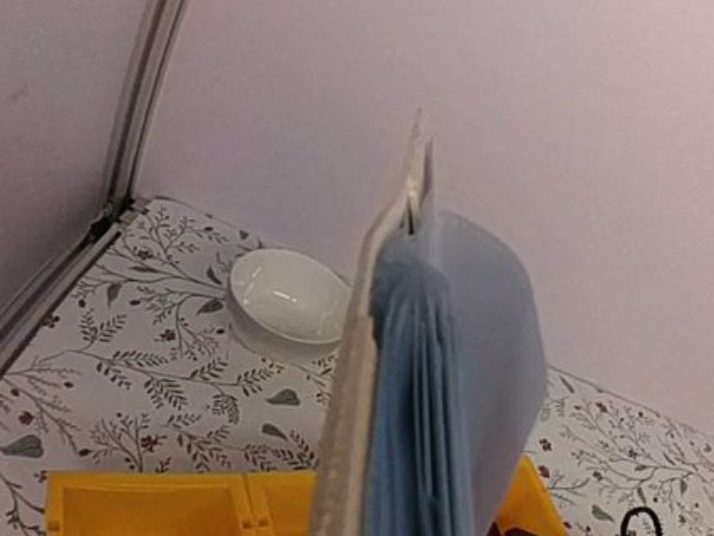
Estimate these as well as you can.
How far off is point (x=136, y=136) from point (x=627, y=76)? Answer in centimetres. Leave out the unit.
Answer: 51.5
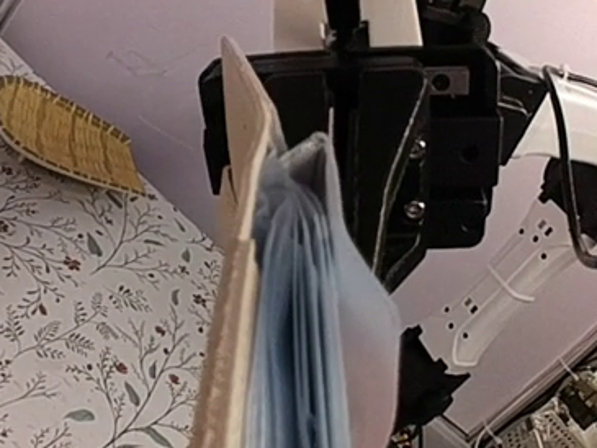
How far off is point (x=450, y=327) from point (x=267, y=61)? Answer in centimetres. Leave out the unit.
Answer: 42.4
